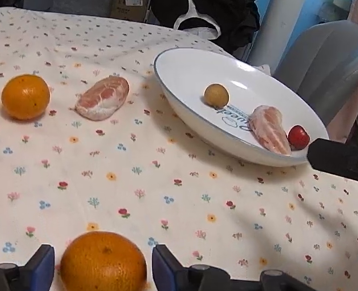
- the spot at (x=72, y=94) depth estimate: 12.2 inches
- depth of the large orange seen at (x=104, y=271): 5.2 inches
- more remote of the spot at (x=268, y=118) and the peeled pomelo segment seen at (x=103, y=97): the spot at (x=268, y=118)
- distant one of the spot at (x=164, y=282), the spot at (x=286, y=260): the spot at (x=286, y=260)
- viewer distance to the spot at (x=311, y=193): 12.5 inches
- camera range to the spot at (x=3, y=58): 12.8 inches
